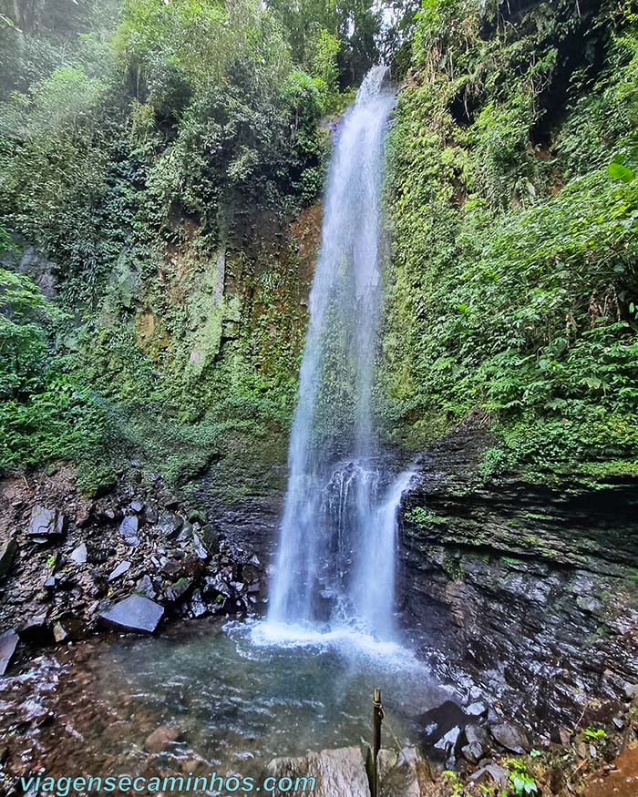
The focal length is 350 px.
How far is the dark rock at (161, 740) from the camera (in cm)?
325.8
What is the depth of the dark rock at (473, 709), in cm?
379.3
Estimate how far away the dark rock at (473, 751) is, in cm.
308.7
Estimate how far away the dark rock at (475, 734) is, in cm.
328.1
